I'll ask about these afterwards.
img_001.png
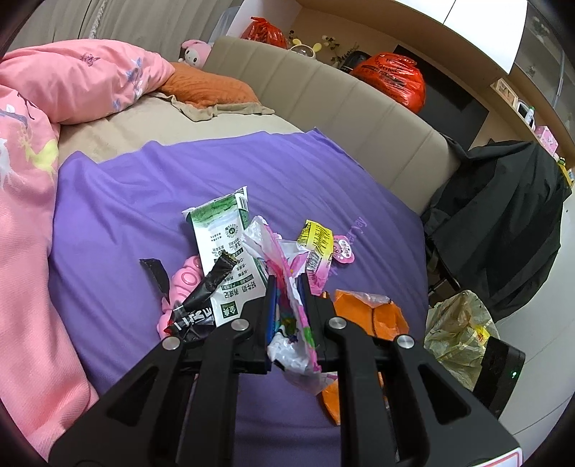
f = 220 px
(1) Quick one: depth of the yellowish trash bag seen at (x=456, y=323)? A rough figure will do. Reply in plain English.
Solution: The range from the camera to the yellowish trash bag seen at (x=456, y=323) is 0.29 metres.
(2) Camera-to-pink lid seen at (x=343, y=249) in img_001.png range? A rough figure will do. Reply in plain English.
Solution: The distance from the camera to the pink lid seen at (x=343, y=249) in img_001.png comes out to 0.34 metres.
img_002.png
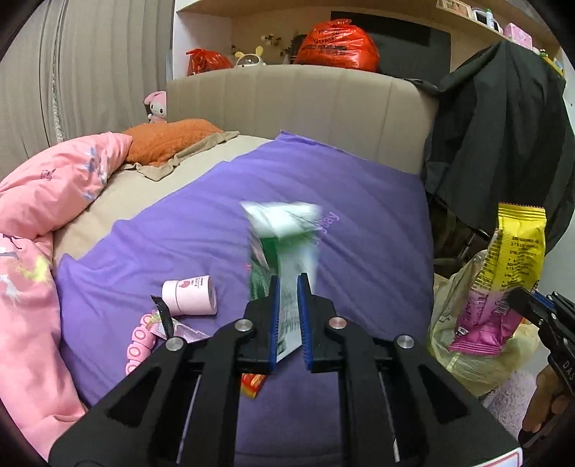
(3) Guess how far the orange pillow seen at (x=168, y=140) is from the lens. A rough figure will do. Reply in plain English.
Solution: Along the camera's viewing axis, the orange pillow seen at (x=168, y=140) is 0.68 metres out.
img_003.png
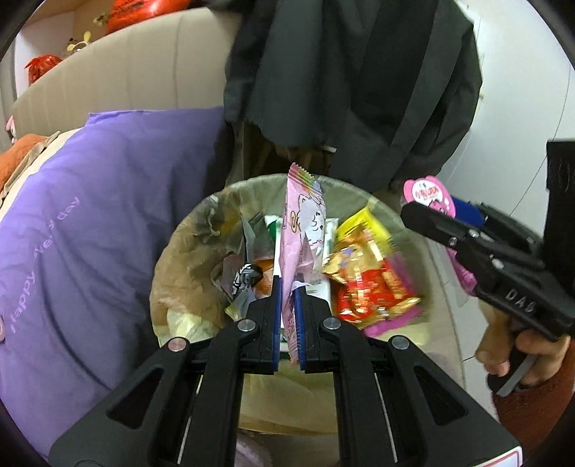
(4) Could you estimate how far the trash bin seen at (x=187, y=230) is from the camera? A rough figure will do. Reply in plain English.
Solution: The scene depth at the trash bin seen at (x=187, y=230) is 0.16 metres.
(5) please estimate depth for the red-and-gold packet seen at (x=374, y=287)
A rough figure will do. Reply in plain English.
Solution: In this image, the depth of the red-and-gold packet seen at (x=374, y=287) is roughly 0.17 metres.
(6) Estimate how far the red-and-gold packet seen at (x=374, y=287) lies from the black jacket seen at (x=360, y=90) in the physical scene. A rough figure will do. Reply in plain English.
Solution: Going straight from the black jacket seen at (x=360, y=90) to the red-and-gold packet seen at (x=374, y=287) covers 0.36 metres.
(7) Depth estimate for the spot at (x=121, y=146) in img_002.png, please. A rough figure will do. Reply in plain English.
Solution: The z-distance from the camera to the spot at (x=121, y=146) in img_002.png is 0.61 metres.
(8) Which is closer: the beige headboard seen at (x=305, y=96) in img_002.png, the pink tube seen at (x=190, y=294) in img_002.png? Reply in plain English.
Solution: Measured from the camera, the closer of the beige headboard seen at (x=305, y=96) in img_002.png and the pink tube seen at (x=190, y=294) in img_002.png is the pink tube.
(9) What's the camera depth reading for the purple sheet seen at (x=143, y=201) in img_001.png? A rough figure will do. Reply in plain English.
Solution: The distance from the camera to the purple sheet seen at (x=143, y=201) in img_001.png comes out to 0.25 metres.
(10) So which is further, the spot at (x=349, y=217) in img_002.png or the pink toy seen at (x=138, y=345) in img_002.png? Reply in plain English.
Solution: Of the pair the spot at (x=349, y=217) in img_002.png and the pink toy seen at (x=138, y=345) in img_002.png, the one farther out is the spot at (x=349, y=217) in img_002.png.
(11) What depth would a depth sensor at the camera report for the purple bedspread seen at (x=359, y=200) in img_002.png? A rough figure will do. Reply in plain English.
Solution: The distance from the camera to the purple bedspread seen at (x=359, y=200) in img_002.png is 0.49 metres.
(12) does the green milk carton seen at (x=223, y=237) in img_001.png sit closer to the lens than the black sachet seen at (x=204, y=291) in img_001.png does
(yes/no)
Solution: no
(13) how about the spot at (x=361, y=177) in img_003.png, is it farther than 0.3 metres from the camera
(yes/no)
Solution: yes
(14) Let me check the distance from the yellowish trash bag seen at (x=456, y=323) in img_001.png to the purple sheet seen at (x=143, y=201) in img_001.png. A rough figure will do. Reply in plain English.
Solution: The estimated distance from the purple sheet seen at (x=143, y=201) in img_001.png to the yellowish trash bag seen at (x=456, y=323) in img_001.png is 0.55 metres.
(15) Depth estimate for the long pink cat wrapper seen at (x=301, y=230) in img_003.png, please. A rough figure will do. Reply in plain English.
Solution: Seen from the camera, the long pink cat wrapper seen at (x=301, y=230) in img_003.png lies at a depth of 0.12 metres.
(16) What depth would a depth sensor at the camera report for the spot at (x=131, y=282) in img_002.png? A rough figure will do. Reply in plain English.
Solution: The spot at (x=131, y=282) in img_002.png has a depth from the camera of 0.29 metres.
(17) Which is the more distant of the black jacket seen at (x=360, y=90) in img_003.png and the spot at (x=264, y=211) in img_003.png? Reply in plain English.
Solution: Comparing how far the black jacket seen at (x=360, y=90) in img_003.png and the spot at (x=264, y=211) in img_003.png are from the camera, the farther is the black jacket seen at (x=360, y=90) in img_003.png.
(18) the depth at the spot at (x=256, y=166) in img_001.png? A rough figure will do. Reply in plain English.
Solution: The spot at (x=256, y=166) in img_001.png lies at roughly 0.46 metres from the camera.
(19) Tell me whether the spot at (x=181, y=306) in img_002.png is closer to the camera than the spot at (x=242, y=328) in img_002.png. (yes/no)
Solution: no
